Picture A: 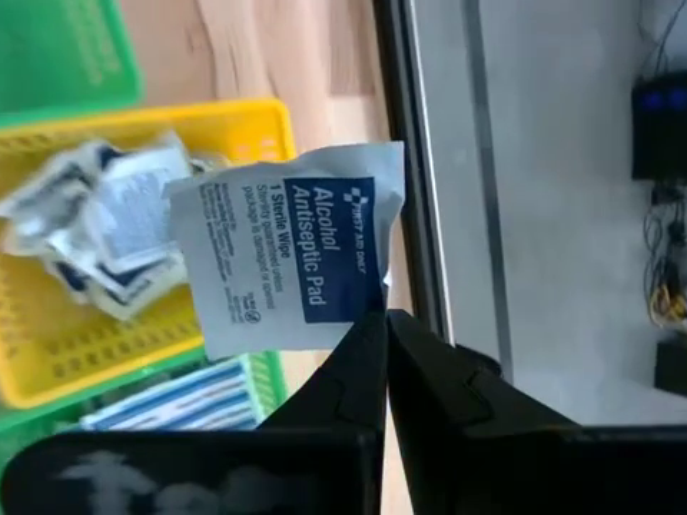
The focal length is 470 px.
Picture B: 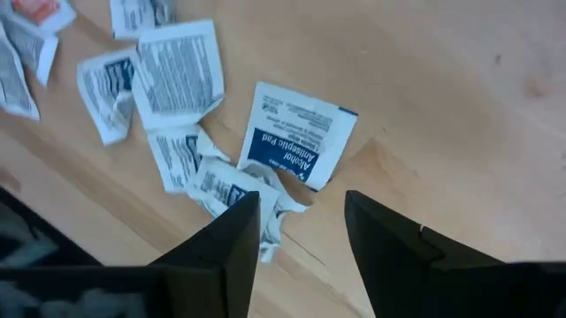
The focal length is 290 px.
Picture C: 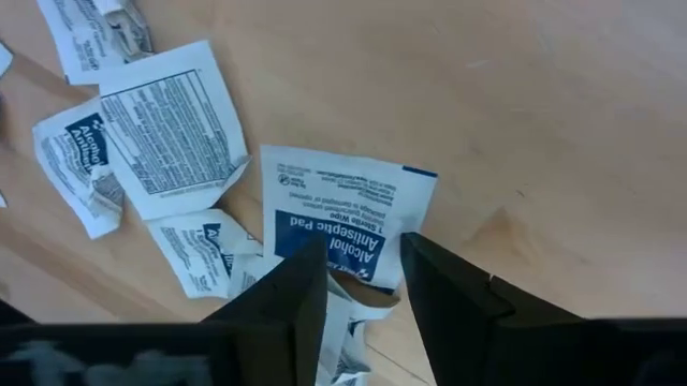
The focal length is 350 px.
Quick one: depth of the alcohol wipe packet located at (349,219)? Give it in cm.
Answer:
By my estimate, the alcohol wipe packet located at (349,219) is 9.9 cm from the camera.
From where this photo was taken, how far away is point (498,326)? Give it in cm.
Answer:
Point (498,326) has a depth from the camera of 6.0 cm.
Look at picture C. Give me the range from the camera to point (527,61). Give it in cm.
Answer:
From the lens, point (527,61) is about 6.9 cm away.
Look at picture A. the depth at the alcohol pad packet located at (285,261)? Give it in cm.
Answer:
The camera is separated from the alcohol pad packet located at (285,261) by 10.9 cm.
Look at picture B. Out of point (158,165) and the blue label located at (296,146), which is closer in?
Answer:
Comparing how far point (158,165) and the blue label located at (296,146) are from the camera, the nearer is the blue label located at (296,146).
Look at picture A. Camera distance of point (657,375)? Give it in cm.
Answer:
The camera is separated from point (657,375) by 286.0 cm.
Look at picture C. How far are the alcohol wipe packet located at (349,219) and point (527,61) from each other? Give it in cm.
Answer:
From the alcohol wipe packet located at (349,219) to point (527,61) it is 5.7 cm.
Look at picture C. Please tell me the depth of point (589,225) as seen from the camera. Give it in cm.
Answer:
The photo places point (589,225) at a depth of 7.9 cm.
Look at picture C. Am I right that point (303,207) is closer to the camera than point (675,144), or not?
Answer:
No.
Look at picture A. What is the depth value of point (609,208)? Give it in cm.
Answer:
Relative to the camera, point (609,208) sits at a depth of 231.8 cm.
